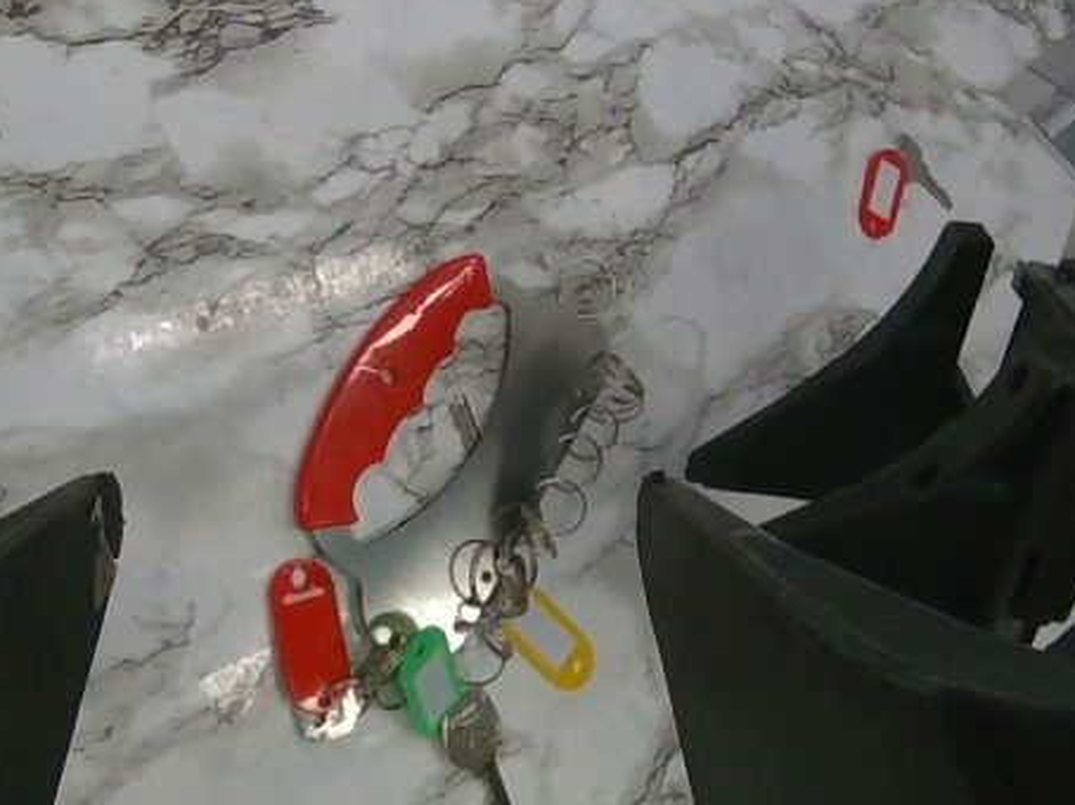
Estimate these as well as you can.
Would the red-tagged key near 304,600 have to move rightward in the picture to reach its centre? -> yes
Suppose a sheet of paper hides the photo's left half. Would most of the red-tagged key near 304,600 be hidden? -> yes
